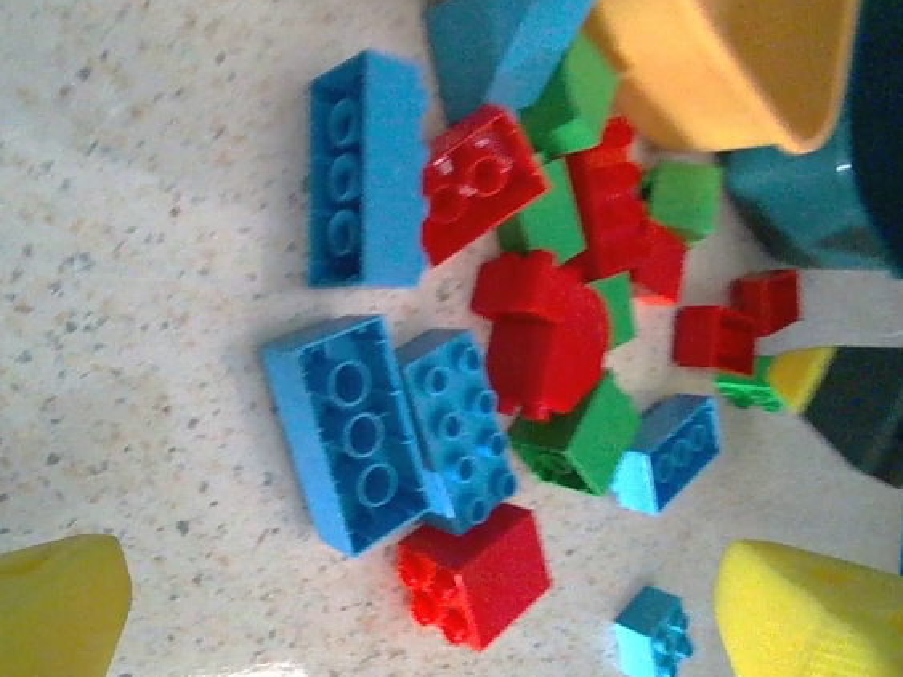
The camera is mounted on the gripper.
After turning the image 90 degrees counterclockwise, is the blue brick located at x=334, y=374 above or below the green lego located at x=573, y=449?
below
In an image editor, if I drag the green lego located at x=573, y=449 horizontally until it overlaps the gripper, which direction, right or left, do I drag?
left
